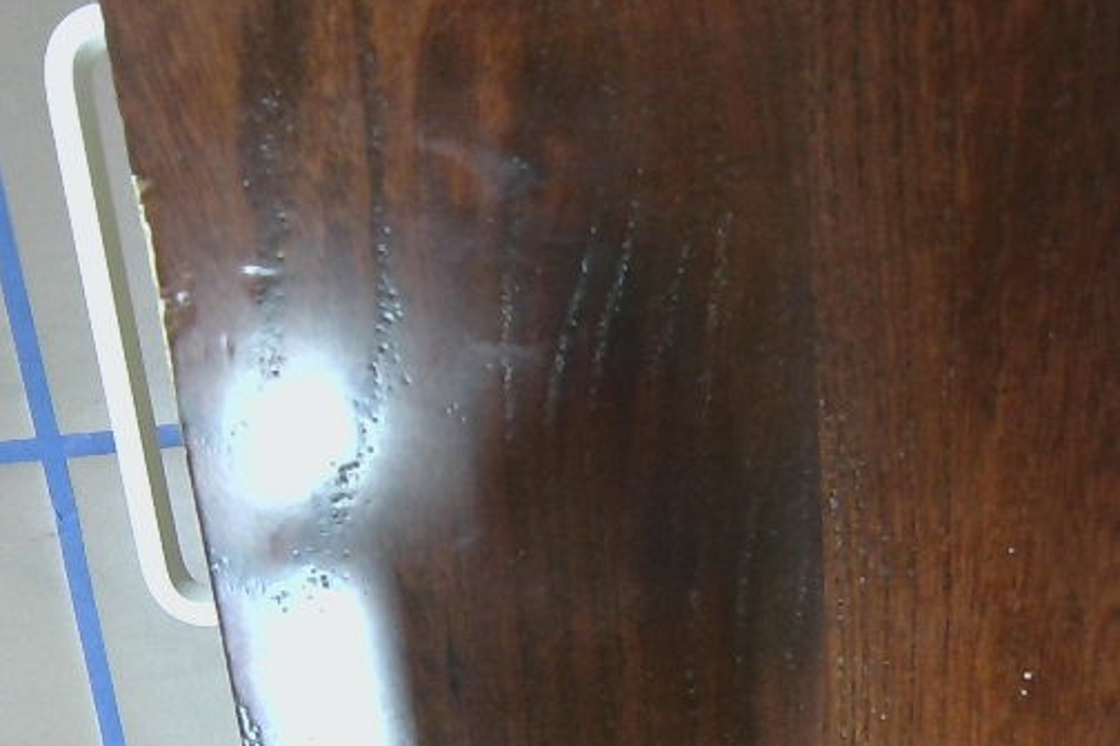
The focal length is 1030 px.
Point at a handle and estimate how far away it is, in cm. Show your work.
Position in the image: (76, 43)
Opposite edges: (66, 18), (181, 620)
Span in pixels = √((181 - 66)² + (620 - 18)²) = 613 px
Physical span ≈ 16.2 cm
Distance from the camera = focal length · physical span / span in pixels = 1030 · 16.2 / 613 = 27.2 cm
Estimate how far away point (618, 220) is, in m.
0.228
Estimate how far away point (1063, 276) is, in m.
0.234
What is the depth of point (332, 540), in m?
0.244
